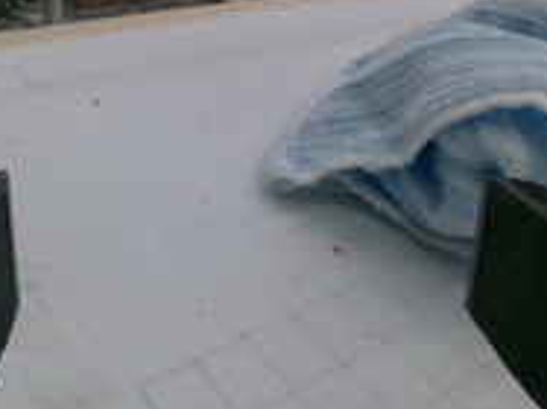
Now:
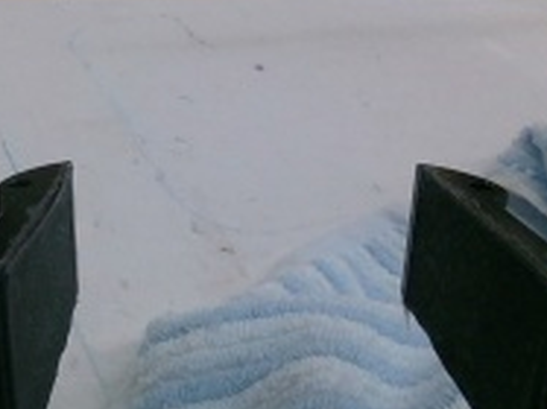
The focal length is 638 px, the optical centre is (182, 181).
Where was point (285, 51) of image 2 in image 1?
[125, 83]
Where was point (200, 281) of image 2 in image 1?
out of view
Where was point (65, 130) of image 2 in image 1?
out of view
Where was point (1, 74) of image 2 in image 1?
out of view
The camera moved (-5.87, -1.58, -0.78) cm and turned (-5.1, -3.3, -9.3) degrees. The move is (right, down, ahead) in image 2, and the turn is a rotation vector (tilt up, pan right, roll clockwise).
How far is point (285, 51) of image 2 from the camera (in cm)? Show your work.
Same point in image 1: (125, 83)
Lens distortion: small
Without the rotation = (125, 83) rotated by (5.1, 3.3, 9.3) degrees = (183, 19)
Parallax in x = 183 - 285 = -102 px
Pixels from centre = 183 - 182 = 1 px
Depth = (focal length × move right - pixels from centre × move ahead) / parallax = (638 × (-5.87) - 1 × (-0.78)) / (-102) = (-3745.06 - (-0.78)) / (-102) = -3744.28 / (-102) = 36.7 cm
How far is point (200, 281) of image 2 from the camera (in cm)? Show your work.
Same point in image 1: out of view, so can't triangulate
Depth ≈ 21.4 cm
